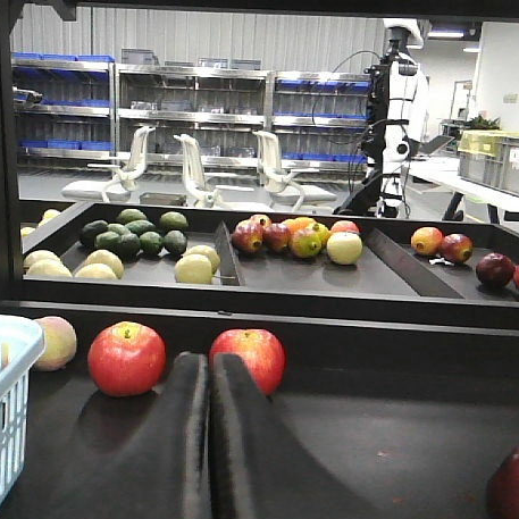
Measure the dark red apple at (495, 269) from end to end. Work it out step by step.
True size ≈ 7.6 cm
Opposite edges: (482, 283), (508, 256)
Size in pixels = √((508 - 482)² + (283 - 256)²) = 37 px
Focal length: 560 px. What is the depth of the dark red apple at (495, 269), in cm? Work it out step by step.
Distance = focal length · true size / size in pixels = 560 · 7.6 / 37 = 115.0 cm
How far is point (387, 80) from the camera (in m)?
2.23
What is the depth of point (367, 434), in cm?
66.1
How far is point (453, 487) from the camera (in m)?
0.57
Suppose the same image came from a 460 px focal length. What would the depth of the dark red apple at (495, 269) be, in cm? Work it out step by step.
Distance = focal length · true size / size in pixels = 460 · 7.6 / 37 = 94.5 cm
